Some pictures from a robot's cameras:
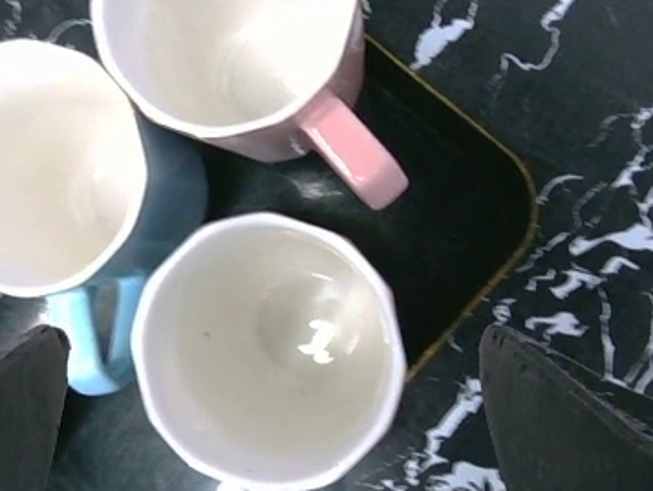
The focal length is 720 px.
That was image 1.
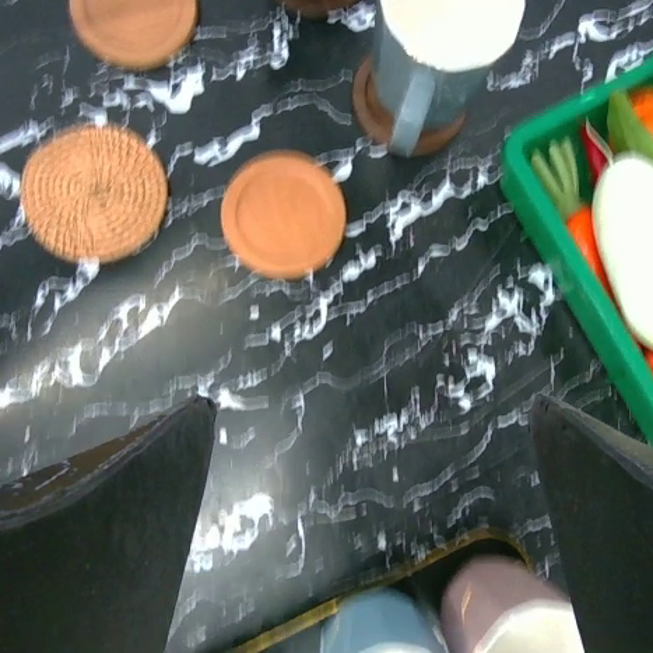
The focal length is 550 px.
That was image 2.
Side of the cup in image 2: right.
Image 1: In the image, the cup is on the left.
